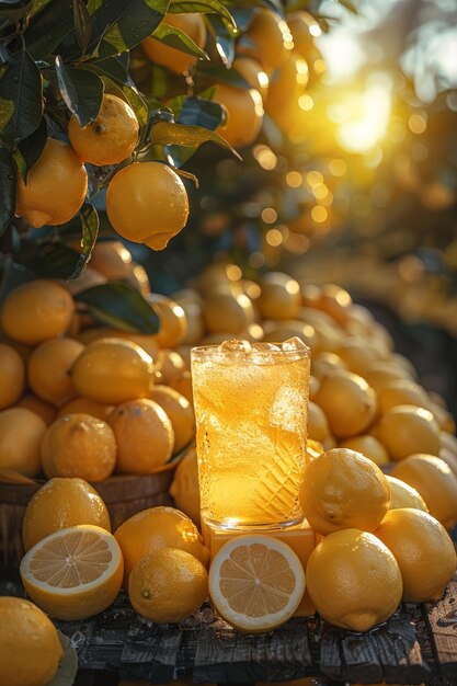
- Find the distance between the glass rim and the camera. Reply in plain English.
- Estimated at 88.4 cm.
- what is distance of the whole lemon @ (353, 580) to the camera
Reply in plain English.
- 79.5 cm or so.
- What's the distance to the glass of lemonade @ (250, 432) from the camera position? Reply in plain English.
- 88.6 cm.
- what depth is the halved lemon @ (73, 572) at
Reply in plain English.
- 84.0 cm or so.
